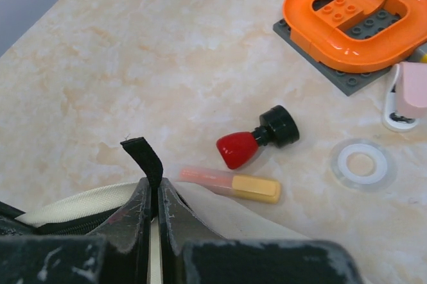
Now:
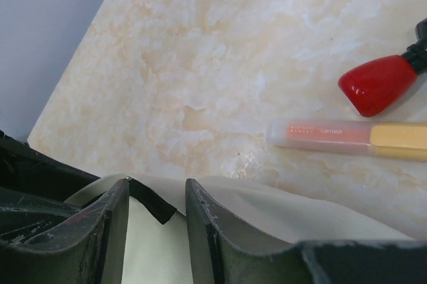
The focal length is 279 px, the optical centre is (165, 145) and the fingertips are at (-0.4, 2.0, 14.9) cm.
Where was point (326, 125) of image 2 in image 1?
[206, 172]
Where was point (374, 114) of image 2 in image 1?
[235, 168]
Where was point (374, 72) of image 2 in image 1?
[236, 140]
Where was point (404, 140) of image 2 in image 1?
[249, 187]
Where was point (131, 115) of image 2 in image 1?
[46, 143]
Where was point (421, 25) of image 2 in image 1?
[261, 117]
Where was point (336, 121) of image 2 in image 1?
[212, 170]
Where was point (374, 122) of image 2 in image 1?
[235, 173]
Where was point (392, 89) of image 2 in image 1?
[245, 153]
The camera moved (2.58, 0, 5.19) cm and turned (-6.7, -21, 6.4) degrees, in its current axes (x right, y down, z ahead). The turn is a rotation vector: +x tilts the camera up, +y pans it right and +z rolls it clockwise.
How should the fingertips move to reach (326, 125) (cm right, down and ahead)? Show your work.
In image 1: (206, 172)
Lens distortion: small
With the camera's turn undone = (206, 172) rotated by (6.7, 21, -6.4) degrees = (323, 129)
Shift in y = 129 - 125 = 4 px, too small to triangulate
Estimated depth ~ 20.7 cm
Right of the camera ~ 12.1 cm
Down from the camera ~ -1.5 cm
Offset = (right, down, depth) - fingertips = (12.1, -1.5, 20.7) - (-0.4, 2.0, 14.9) = (12.5, -3.5, 5.8) cm
Would closing now pinch that exact spot? no
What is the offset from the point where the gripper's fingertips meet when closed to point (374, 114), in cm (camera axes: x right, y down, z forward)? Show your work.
In image 1: (235, 168)
Lens distortion: small, but the parallax is too slight for a reliable depth
Estimated depth ~ 18.6 cm
Right of the camera ~ 14.1 cm
Down from the camera ~ -2.1 cm
Offset = (right, down, depth) - fingertips = (14.1, -2.1, 18.6) - (-0.4, 2.0, 14.9) = (14.5, -4.1, 3.7) cm
Would closing now pinch that exact spot? no
